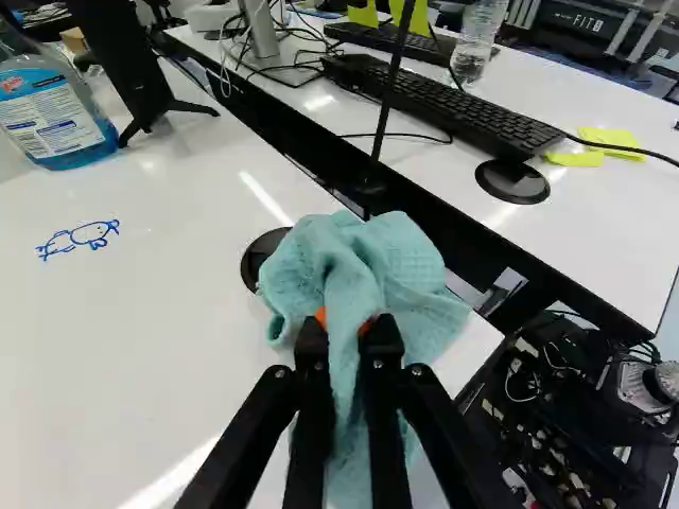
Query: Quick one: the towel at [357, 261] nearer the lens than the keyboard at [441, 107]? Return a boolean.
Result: true
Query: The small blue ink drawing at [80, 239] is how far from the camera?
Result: about 27 centimetres
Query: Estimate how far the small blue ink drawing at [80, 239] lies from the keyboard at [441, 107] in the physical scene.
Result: about 49 centimetres
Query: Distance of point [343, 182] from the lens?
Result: about 36 centimetres
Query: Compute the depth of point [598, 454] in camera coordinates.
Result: about 60 centimetres
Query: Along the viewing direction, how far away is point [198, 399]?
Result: about 18 centimetres
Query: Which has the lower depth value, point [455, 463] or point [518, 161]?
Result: point [455, 463]
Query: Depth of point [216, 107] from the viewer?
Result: about 44 centimetres
